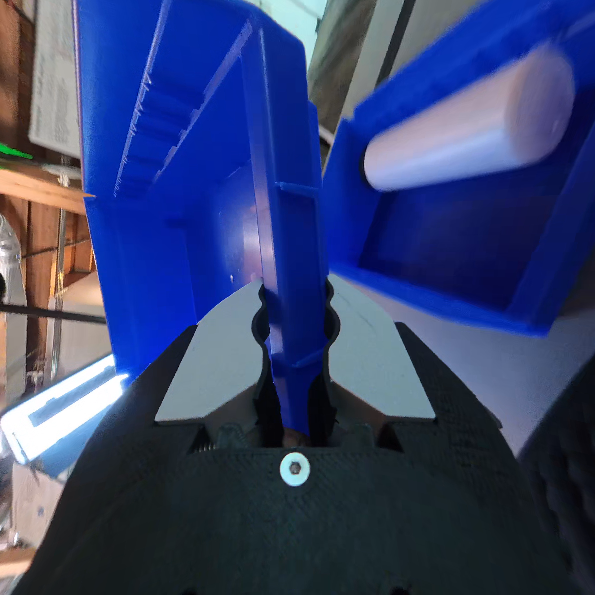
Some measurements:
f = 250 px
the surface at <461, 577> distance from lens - 3.7 centimeters.
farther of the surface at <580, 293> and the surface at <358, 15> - The surface at <358, 15>.
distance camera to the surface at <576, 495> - 14.5 centimeters.
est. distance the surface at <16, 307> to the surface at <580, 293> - 192.6 centimeters.
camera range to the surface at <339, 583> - 3.7 centimeters.
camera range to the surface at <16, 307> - 124.5 centimeters.
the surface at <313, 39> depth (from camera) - 388.6 centimeters.
